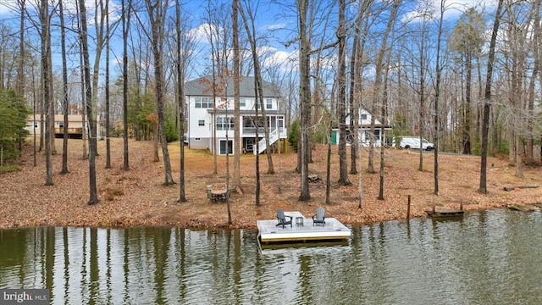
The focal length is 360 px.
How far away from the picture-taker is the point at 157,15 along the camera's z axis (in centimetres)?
2092

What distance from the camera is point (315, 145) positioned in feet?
131

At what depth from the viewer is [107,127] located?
27406 mm

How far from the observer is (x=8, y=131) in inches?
1038

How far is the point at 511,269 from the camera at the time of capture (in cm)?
1077

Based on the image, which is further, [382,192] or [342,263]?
[382,192]

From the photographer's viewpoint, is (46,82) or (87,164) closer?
(46,82)

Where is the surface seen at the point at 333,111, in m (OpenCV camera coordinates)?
(3.88, -2.56, 22.19)

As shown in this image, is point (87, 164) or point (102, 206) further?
point (87, 164)

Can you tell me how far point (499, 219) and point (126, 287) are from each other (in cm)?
1630

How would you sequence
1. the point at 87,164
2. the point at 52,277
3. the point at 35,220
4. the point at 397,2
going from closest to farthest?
the point at 52,277 < the point at 35,220 < the point at 397,2 < the point at 87,164

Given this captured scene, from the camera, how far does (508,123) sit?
76.7ft

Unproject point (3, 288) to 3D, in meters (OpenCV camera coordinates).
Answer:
(-7.14, 3.63, 9.50)

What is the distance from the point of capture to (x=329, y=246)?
44.1 ft

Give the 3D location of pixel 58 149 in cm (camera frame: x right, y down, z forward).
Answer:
(-2041, -29, 3422)

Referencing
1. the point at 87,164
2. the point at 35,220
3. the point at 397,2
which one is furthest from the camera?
the point at 87,164

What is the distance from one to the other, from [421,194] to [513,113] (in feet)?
24.0

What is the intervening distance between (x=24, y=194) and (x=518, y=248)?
24.0m

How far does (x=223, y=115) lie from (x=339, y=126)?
16472 mm

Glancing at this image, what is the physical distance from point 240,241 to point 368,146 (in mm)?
9117

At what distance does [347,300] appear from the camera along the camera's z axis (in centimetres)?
904

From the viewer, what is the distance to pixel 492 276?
10297mm

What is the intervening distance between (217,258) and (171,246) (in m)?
2.39
